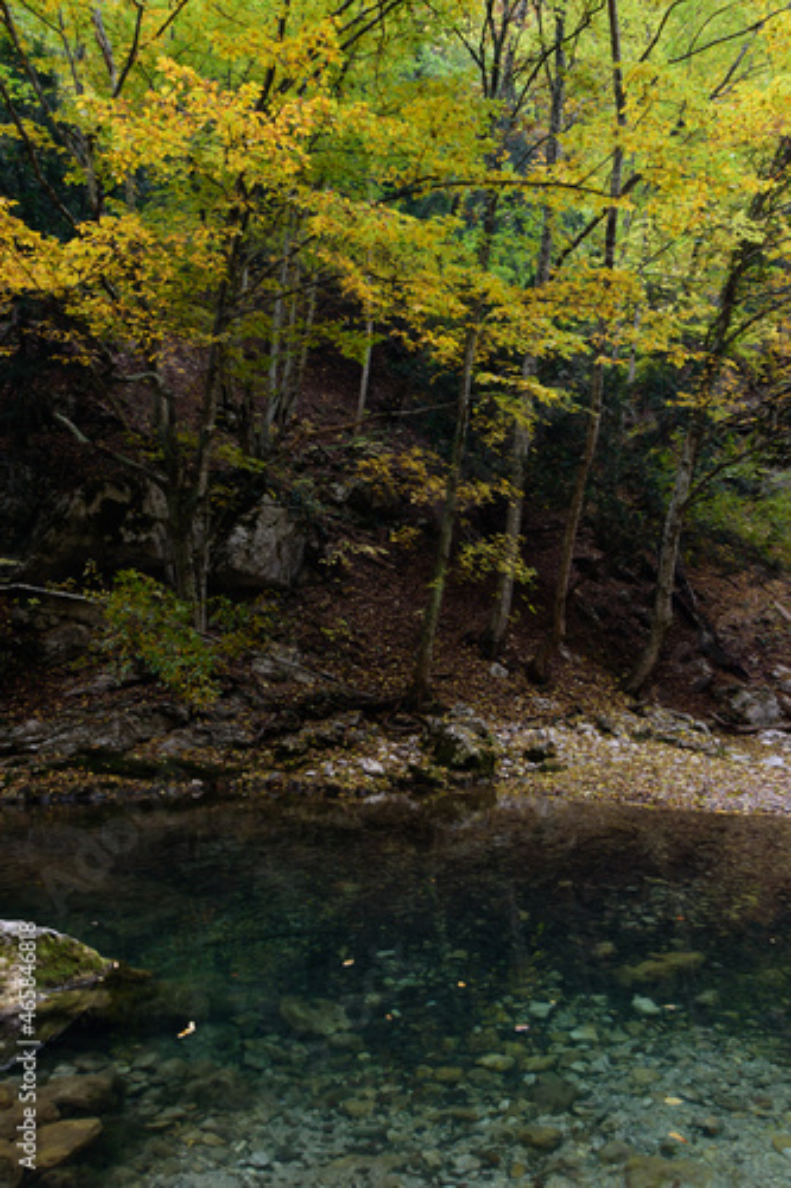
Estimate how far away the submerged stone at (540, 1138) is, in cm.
321.7
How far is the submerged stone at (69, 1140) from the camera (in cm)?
302.0
